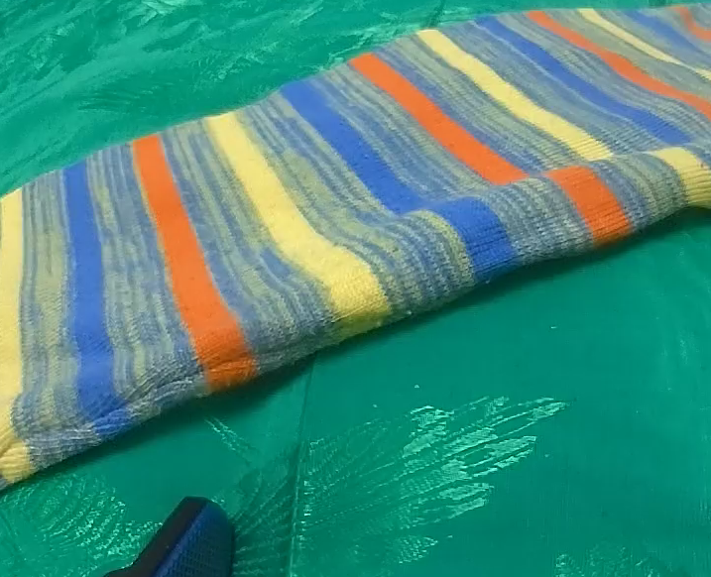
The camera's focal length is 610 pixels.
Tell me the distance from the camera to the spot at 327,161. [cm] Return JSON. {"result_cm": 16.6}
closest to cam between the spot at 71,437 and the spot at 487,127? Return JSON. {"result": "spot at 71,437"}
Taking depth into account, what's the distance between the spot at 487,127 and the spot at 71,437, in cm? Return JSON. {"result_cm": 13.4}
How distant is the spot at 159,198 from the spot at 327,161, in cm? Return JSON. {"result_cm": 4.9}
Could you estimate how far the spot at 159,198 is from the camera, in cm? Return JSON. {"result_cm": 16.8}
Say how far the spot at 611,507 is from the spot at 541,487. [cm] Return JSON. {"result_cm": 1.2}
